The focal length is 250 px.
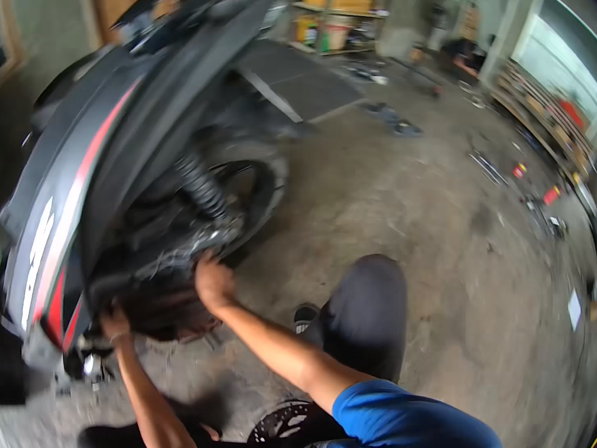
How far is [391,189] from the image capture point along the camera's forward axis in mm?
1099

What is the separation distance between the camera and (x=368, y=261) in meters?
0.417

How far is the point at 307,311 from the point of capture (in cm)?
74.3

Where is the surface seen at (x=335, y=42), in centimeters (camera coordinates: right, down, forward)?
(33.7, -151.6, 167.9)

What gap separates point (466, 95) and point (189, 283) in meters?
3.037

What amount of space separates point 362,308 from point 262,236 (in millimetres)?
594

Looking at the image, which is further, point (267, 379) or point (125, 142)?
point (267, 379)

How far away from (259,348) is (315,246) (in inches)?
22.49

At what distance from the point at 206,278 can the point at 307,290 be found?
441mm

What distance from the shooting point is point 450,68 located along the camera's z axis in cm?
239.2

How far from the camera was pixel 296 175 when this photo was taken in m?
1.018

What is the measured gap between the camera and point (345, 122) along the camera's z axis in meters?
1.205

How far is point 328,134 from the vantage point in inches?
44.31

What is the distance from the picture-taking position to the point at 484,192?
122.0 centimetres

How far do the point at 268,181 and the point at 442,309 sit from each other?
0.787 metres

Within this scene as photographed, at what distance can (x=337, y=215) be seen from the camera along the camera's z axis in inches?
38.71

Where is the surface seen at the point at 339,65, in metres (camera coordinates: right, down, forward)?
(0.335, -1.223, 1.637)

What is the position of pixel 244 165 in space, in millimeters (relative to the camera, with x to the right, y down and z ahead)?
(-142, -157, 644)

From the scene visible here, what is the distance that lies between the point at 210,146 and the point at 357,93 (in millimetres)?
1403
